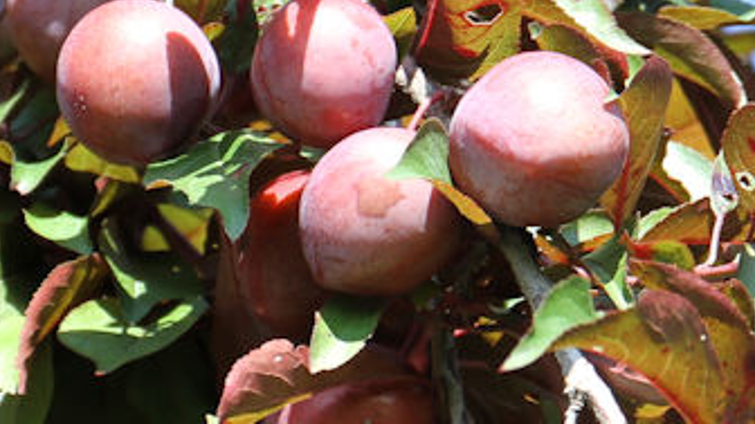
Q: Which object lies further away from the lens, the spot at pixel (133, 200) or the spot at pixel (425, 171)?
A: the spot at pixel (133, 200)
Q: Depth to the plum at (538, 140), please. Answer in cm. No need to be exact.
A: 45 centimetres
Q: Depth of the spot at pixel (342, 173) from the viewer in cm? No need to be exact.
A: 46 centimetres
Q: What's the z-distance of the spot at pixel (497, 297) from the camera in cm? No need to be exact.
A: 49 centimetres
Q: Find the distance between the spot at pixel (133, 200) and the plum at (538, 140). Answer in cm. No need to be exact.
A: 15 centimetres
